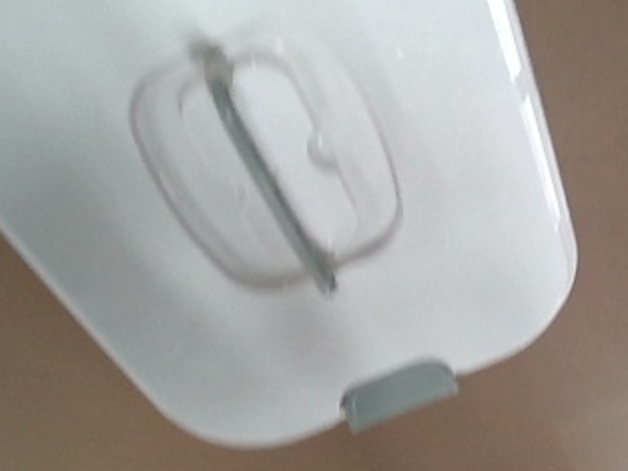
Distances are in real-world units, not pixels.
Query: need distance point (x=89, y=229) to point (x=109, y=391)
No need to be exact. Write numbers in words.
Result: Twenty-eight centimetres.
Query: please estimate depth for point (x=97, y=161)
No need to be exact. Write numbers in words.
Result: Thirty-four centimetres.
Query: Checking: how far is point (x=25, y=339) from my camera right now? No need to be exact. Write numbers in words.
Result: Fifty-eight centimetres.
